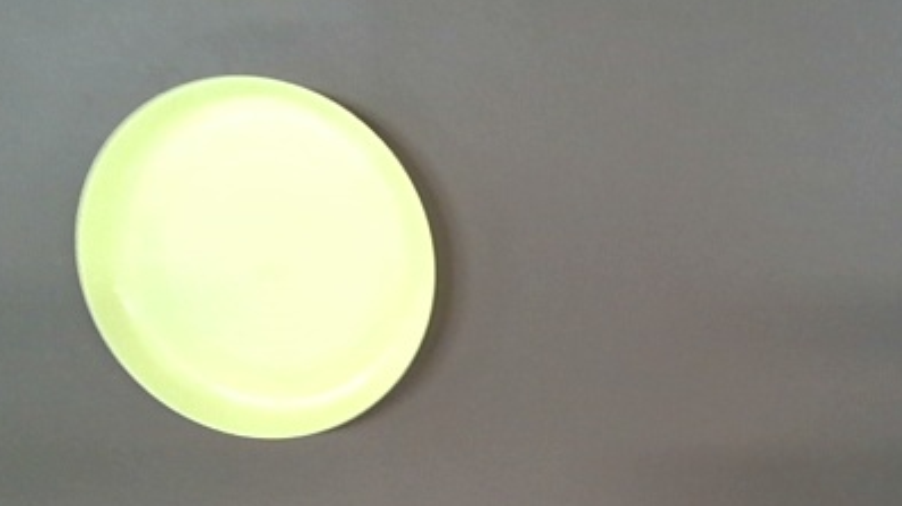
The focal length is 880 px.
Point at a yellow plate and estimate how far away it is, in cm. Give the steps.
Position in the image: (253, 241)
Opposite edges: (123, 124), (388, 388)
Size in pixels = sqrt((388 - 123)^2 + (388 - 124)^2) = 374 px
True size: about 18.8 cm
Depth = focal length * true size / size in pixels = 880 * 18.8 / 374 = 44.2 cm
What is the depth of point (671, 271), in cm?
46.1
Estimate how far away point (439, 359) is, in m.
0.48
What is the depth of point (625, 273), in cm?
46.2
